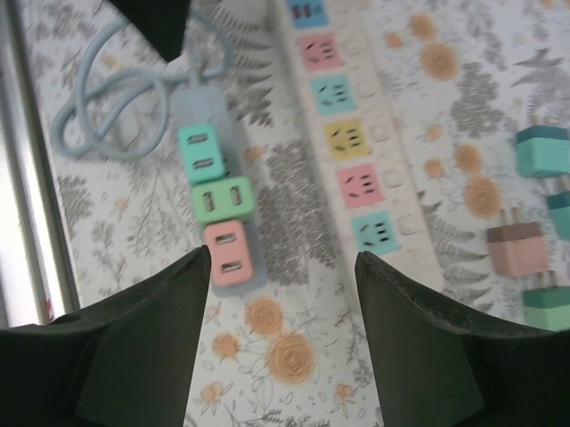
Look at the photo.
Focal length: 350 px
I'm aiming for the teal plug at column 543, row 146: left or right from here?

Right

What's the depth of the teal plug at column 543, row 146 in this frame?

33.0 cm

